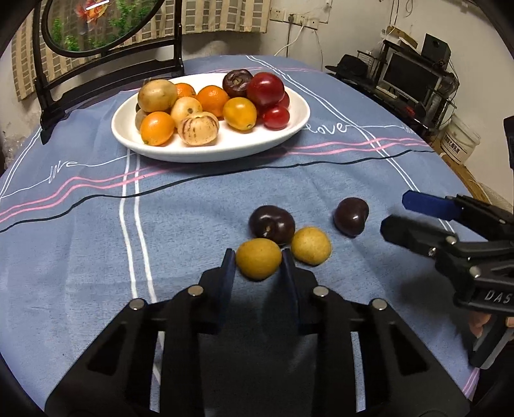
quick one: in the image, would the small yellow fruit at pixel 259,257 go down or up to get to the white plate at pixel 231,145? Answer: Up
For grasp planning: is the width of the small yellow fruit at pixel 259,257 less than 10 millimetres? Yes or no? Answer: No
